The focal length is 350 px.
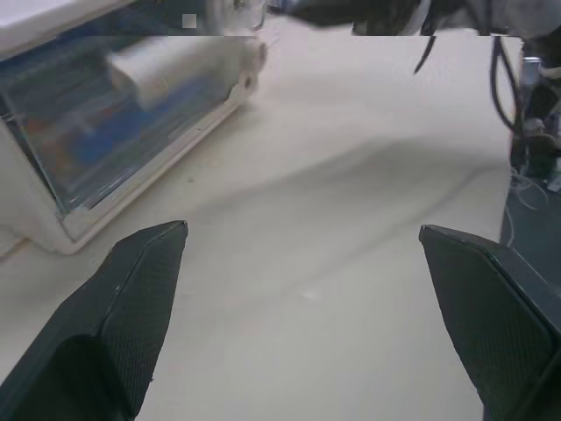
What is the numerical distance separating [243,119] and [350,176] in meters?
0.157

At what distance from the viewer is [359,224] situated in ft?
1.058

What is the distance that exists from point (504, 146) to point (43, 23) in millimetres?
452

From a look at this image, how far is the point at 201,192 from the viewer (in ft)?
1.129

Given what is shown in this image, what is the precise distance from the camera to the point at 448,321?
8.7cm

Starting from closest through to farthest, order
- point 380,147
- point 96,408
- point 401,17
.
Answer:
point 96,408 → point 401,17 → point 380,147

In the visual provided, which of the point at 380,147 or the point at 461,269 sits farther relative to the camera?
the point at 380,147

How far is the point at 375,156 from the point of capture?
0.389 m

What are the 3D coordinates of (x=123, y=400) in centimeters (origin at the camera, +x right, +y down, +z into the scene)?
(-2.9, 3.5, 6.4)

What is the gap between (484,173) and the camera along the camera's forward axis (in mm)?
374

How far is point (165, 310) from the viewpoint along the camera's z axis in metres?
0.082

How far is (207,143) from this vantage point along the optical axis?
1.297 ft

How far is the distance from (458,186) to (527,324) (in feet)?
1.094

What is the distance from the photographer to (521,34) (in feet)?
0.998

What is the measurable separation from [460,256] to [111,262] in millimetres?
78

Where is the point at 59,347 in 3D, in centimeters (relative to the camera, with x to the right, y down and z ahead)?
(-3.5, 2.2, 5.4)

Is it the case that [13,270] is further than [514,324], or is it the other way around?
[13,270]

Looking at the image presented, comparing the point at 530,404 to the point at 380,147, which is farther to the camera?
the point at 380,147

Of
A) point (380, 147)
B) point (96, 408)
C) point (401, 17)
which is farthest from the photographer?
point (380, 147)

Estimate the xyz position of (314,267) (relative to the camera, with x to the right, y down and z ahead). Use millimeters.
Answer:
(28, 47, 291)

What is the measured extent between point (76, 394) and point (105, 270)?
0.88 inches

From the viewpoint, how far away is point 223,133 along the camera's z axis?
16.17 inches

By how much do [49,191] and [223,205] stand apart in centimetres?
14.3
